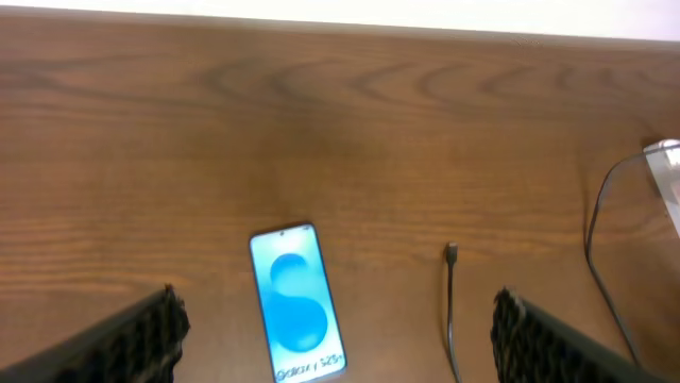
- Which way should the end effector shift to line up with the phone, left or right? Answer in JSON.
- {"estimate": "left"}
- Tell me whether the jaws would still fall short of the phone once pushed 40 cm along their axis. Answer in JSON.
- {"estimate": false}
